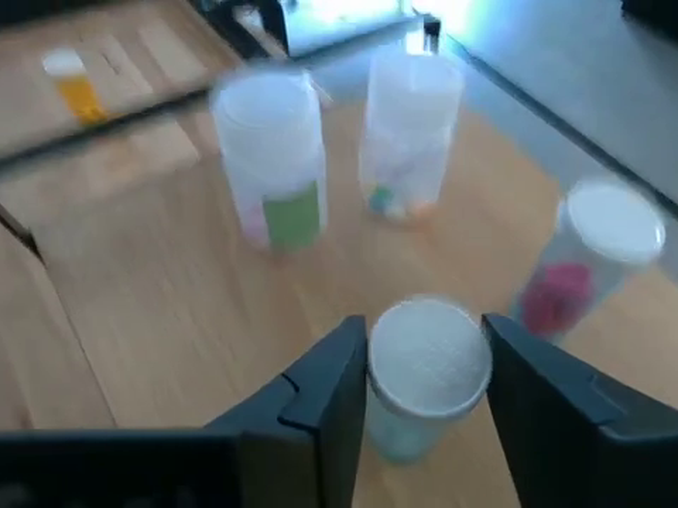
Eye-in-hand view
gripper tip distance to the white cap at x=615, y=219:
2.3 inches
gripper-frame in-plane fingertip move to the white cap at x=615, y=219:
1.9 inches right; 0.9 inches up
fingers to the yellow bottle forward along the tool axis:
11.6 inches
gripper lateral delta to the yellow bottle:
10.6 inches left
